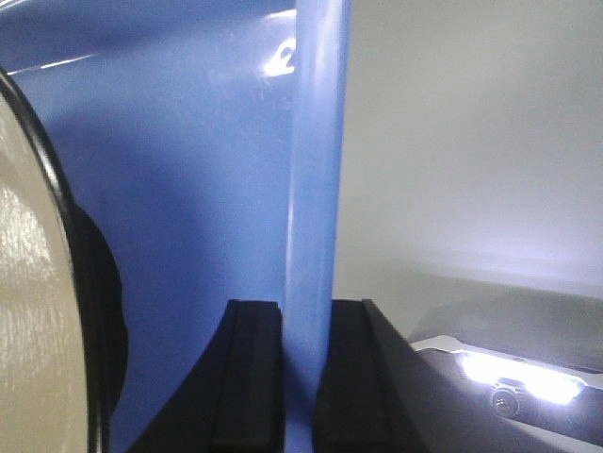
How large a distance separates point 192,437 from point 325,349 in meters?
0.034

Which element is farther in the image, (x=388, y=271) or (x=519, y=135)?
(x=388, y=271)

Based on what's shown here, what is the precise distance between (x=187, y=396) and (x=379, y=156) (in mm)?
1025

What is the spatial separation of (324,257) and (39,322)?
11.8 cm

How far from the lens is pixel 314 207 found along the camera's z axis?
0.106 meters

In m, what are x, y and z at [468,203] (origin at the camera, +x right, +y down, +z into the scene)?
(0.389, -0.021, 1.082)

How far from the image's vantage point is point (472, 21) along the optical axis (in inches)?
42.48

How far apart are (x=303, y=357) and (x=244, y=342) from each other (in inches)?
0.49

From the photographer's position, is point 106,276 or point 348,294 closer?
point 106,276

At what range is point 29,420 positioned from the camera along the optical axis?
0.166 m

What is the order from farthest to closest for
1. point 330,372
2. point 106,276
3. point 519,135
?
point 519,135 → point 106,276 → point 330,372

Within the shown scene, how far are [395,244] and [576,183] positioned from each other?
405 mm

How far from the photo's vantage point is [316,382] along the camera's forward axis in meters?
0.095

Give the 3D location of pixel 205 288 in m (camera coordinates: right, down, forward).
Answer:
(-0.035, 0.028, 0.175)

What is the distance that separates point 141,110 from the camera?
0.166 metres

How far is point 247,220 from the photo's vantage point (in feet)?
0.520

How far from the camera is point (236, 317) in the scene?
4.06 inches

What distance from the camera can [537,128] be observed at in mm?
1003

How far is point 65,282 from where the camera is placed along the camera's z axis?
15.3 cm

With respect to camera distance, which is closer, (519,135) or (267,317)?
(267,317)

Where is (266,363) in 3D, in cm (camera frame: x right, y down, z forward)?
(-0.6, 2.8, 8.8)

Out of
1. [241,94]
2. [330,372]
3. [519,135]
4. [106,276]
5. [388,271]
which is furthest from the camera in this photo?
[388,271]

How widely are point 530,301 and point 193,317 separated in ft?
3.365
